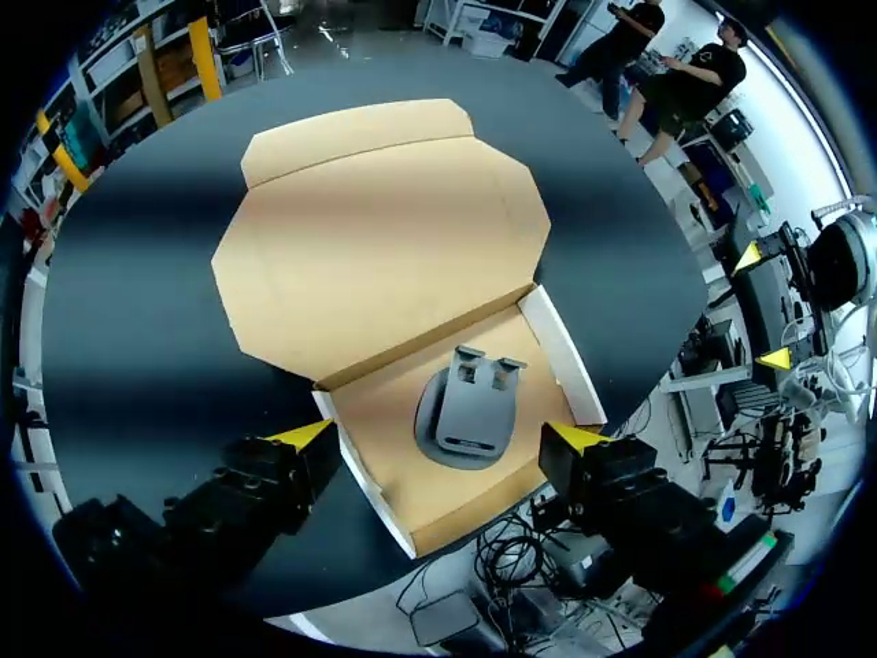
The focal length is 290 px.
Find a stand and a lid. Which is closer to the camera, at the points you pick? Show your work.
Stand: at (474, 410), depth ≈ 21.0 cm
Lid: at (376, 233), depth ≈ 18.2 cm
Comparison: 18.2 < 21.0
Answer: lid
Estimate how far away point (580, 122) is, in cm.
43.3
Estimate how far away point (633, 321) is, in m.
0.307
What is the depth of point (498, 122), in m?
0.353
